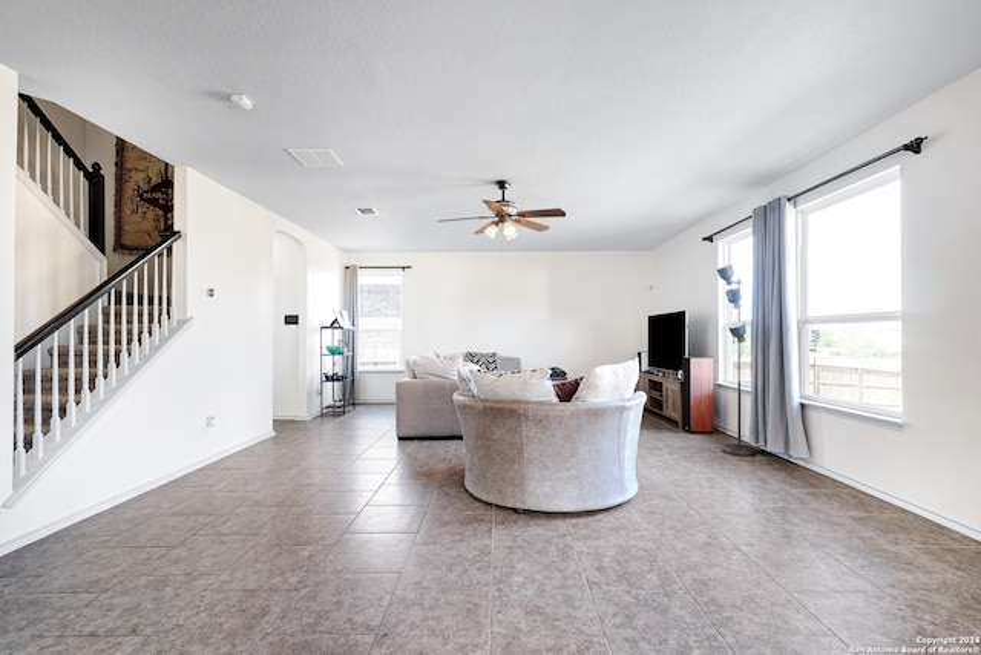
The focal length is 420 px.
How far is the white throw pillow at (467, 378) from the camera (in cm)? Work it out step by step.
Endpoints: (468, 362), (468, 395)
Physical span ≈ 24.4 cm
Span in the image = 395 - 362 = 33 px
Depth = focal length · physical span / span in the image = 420 · 24.4 / 33 = 310.5 cm
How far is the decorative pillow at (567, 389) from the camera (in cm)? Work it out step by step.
Endpoints: (553, 384), (580, 384)
Physical span ≈ 19.6 cm
Span in the image = 580 - 553 = 27 px
Depth = focal length · physical span / span in the image = 420 · 19.6 / 27 = 304.9 cm
